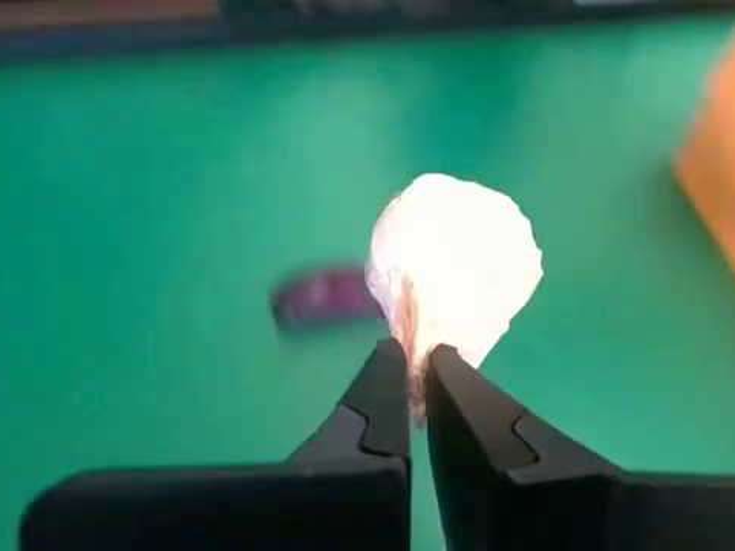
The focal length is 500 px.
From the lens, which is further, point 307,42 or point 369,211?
point 307,42

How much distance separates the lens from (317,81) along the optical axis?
283 millimetres

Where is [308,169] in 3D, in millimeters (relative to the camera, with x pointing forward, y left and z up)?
(253, 30, 54)

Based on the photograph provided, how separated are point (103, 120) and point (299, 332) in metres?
0.169

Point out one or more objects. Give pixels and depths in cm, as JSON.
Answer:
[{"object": "white garlic bulb", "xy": [454, 264], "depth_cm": 11.8}]

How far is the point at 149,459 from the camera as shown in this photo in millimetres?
188

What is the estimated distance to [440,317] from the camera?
11.2cm

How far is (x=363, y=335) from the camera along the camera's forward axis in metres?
0.210

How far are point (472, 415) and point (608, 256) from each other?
182mm

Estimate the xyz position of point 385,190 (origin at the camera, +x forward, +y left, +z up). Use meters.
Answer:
(0.245, -0.009, 0.042)

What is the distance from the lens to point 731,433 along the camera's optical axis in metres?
0.187

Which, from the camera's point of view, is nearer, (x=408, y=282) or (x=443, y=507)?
(x=443, y=507)

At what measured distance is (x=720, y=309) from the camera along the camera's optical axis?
0.693ft

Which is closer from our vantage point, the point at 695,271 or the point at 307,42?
the point at 695,271

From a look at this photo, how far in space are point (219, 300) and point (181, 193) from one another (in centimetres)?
6.5

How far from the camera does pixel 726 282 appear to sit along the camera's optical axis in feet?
0.712

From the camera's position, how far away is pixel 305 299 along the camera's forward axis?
21.2 centimetres

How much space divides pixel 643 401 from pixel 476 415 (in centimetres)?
15.6
